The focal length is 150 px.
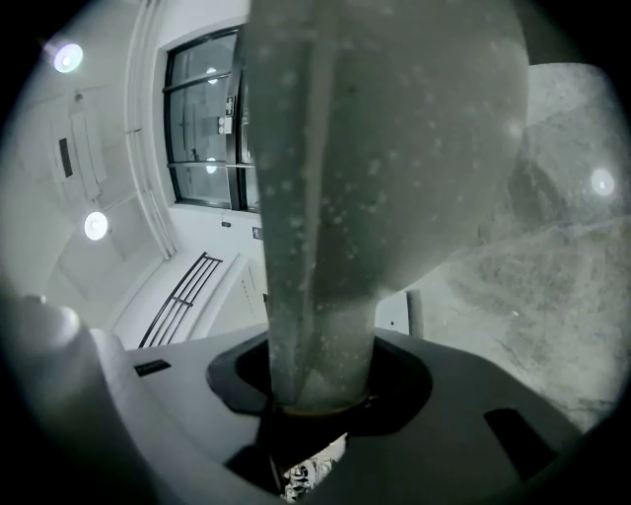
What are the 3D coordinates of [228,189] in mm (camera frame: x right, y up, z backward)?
(-1913, 1296, -2639)

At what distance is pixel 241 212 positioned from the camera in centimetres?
274.0

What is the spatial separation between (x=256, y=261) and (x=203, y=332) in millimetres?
1852

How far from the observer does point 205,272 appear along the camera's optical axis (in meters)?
2.865

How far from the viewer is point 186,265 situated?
2.860 meters

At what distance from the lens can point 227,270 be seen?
2.861 meters

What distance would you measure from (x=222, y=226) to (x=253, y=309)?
3.087m

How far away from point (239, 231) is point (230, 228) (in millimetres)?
209

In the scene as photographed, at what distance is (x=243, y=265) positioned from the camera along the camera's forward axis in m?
3.085

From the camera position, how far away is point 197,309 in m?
2.090

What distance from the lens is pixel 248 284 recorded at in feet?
12.543

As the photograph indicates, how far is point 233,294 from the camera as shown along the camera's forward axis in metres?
2.757

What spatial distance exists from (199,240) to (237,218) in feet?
4.617

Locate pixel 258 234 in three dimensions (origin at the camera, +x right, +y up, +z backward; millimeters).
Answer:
(-1246, 371, -2826)

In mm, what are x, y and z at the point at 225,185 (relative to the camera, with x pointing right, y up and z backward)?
(-1963, 1370, -2589)

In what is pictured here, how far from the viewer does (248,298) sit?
13.759 feet
